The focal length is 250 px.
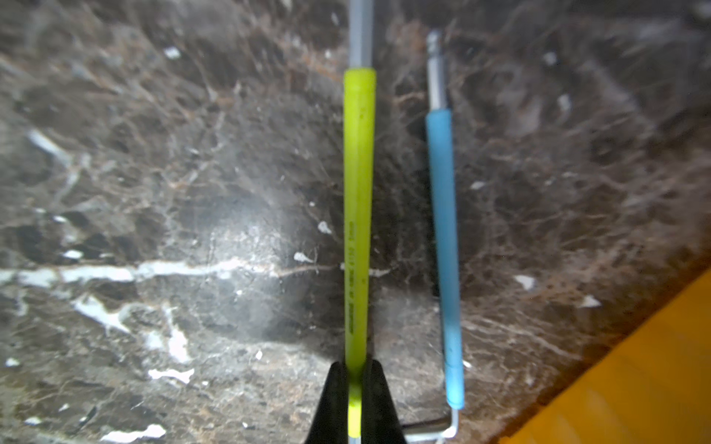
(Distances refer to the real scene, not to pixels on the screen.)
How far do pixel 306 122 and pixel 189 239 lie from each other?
0.051 meters

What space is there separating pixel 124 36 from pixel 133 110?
0.63 inches

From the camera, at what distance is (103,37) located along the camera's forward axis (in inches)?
2.43

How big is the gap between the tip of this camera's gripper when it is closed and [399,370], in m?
0.020

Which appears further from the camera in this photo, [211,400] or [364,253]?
[211,400]

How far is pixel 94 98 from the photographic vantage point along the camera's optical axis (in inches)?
2.61

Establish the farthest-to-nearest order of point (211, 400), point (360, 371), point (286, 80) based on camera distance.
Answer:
point (211, 400)
point (360, 371)
point (286, 80)

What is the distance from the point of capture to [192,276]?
85mm

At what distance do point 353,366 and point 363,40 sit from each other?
90 millimetres

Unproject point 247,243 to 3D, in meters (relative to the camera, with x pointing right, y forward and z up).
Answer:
(-0.034, 0.081, -0.005)

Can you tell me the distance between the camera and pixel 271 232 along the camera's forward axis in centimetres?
8.0

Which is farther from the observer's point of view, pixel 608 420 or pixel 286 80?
pixel 608 420

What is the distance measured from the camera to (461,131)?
0.069m

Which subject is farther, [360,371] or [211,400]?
[211,400]

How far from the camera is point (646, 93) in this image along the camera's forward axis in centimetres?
6.7

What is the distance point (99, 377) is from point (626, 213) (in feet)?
0.666

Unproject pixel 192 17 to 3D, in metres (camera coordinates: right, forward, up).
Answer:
(-0.039, 0.060, 0.047)

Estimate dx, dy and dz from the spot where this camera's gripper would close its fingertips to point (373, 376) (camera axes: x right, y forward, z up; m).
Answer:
(0.006, -0.015, 0.005)

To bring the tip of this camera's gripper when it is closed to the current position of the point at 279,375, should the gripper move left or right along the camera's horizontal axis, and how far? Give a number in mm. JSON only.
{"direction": "left", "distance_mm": 30}

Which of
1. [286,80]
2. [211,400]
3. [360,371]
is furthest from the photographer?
[211,400]

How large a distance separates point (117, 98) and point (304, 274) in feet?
0.225

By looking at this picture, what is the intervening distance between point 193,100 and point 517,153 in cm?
9.1

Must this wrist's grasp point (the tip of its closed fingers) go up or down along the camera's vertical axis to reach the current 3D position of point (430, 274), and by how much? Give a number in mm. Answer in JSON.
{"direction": "up", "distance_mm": 35}

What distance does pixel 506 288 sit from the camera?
0.089 m

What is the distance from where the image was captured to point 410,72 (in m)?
0.064

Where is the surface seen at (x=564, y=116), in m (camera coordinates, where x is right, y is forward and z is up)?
(0.059, 0.068, 0.028)

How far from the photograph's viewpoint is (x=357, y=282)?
74 millimetres
